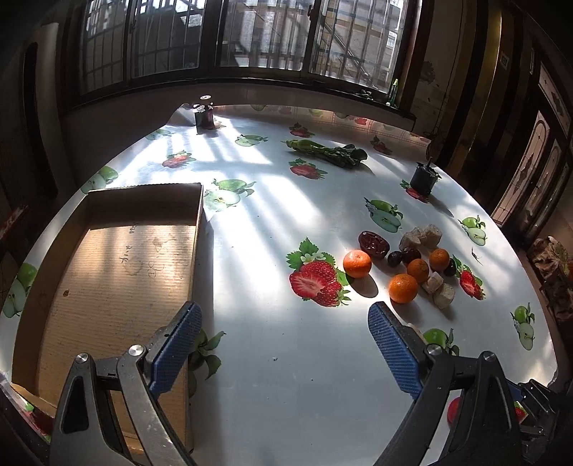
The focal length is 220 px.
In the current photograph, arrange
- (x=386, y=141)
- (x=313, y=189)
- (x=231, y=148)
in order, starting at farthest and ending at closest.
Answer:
(x=386, y=141), (x=231, y=148), (x=313, y=189)

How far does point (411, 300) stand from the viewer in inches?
8.34

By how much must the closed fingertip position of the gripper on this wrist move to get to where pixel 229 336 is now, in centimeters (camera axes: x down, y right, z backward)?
(4.9, -4.9, -4.6)

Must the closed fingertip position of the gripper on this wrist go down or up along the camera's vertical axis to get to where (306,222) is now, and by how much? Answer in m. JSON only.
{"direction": "up", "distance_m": 0.061}

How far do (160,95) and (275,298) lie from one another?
4.853ft

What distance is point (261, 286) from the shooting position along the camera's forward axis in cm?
22.0

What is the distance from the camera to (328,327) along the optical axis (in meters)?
0.196

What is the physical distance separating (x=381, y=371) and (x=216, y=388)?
14.8cm

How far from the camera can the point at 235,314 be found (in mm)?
193

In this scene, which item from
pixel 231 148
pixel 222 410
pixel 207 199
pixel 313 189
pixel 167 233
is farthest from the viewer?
pixel 231 148

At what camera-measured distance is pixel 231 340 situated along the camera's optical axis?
175 mm

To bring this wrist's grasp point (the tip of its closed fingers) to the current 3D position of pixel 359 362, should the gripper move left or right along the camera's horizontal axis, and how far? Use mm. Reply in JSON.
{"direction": "right", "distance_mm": 68}

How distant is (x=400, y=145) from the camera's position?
2.060ft

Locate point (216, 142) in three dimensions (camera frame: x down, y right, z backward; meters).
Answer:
(-0.239, -0.167, -0.477)

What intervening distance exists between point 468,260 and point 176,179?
54.7cm

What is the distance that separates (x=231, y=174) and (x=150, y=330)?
0.954ft

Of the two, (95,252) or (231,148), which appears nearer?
(95,252)

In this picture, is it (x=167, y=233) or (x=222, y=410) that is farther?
(x=167, y=233)

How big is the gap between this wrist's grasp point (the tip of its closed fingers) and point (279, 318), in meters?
0.077

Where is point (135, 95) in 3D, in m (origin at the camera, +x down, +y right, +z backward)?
(-0.961, -0.990, -0.962)

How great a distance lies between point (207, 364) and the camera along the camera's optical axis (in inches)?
6.12

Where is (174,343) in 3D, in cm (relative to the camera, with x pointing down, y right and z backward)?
(4.3, -4.7, -7.7)

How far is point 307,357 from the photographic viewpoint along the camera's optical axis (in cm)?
17.2

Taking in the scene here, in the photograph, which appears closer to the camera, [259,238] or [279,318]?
[279,318]

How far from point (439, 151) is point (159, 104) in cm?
192.0

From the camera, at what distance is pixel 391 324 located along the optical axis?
0.088 metres

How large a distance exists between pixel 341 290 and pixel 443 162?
151.3 centimetres
